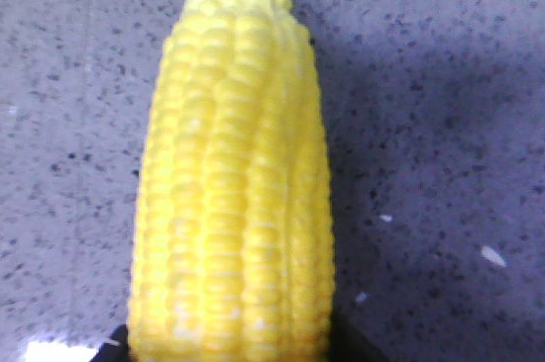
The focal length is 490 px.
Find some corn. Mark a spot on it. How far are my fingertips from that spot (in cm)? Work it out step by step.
Where the fingertips would meet: pixel (237, 359), depth ≈ 11.7 cm
Corn: pixel (233, 284), depth ≈ 9.3 cm
Forward = object depth - fingertip depth = 9.3 - 11.7 = -2.4 cm
Right of the fingertips ≈ -0.1 cm
Down from the fingertips ≈ -2.1 cm
Total distance = sqrt(forward^2 + right^2 + down^2) = sqrt((-2.4)^2 + (-0.1)^2 + (-2.1)^2) = 3.2 cm
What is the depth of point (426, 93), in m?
0.147
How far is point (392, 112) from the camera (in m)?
0.148
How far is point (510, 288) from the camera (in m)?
0.141
